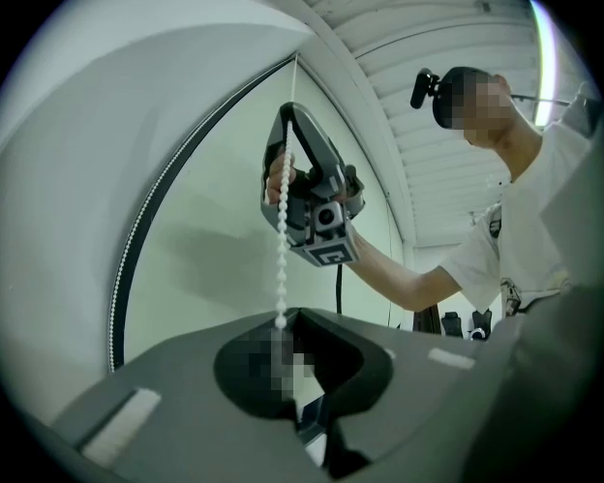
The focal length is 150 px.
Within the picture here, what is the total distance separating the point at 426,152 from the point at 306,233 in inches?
73.89

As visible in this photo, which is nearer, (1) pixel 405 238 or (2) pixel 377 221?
(2) pixel 377 221

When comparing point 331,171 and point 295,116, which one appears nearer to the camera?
point 295,116

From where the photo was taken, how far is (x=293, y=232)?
0.163 metres

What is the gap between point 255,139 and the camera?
11.42 inches

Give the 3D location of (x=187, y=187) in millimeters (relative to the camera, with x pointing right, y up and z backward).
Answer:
(-181, 85, -187)

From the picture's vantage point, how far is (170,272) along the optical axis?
162mm

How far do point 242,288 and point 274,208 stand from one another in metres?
0.175

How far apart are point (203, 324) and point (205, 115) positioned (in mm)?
382

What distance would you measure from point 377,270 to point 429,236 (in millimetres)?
3447

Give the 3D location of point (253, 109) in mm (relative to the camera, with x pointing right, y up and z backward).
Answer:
(-125, 339, -286)

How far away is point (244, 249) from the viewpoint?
0.255 metres

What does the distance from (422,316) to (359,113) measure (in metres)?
2.963

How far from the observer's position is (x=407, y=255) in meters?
2.475

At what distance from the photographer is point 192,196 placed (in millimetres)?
193

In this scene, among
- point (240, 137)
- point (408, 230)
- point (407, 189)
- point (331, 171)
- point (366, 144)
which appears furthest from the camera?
point (408, 230)

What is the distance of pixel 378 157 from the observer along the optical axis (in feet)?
3.561

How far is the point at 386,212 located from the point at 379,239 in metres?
0.592

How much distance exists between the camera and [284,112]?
114 millimetres

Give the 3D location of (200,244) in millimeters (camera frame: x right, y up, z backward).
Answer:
(-157, -5, -200)

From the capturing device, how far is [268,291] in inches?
11.04

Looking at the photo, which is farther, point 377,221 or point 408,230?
point 408,230

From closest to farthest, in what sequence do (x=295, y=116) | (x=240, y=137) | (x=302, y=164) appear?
(x=295, y=116), (x=240, y=137), (x=302, y=164)
